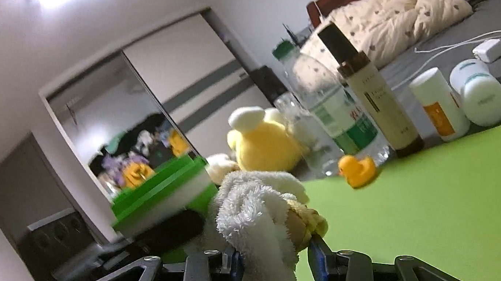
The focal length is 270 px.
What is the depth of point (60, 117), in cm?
189.9
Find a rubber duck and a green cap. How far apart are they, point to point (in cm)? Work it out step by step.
Rubber duck: at (358, 173), depth ≈ 34.4 cm
Green cap: at (285, 47), depth ≈ 34.7 cm
Difference in the image plane ≈ 19.6 cm
Depth difference = 34.7 - 34.4 = 0.3 cm
Distance = √(difference in the image plane² + depth difference²) = √(19.6² + 0.3²) = 19.6 cm
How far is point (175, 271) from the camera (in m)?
0.09
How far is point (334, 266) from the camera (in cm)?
9.1
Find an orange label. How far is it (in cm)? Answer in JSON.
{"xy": [433, 110], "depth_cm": 27.0}
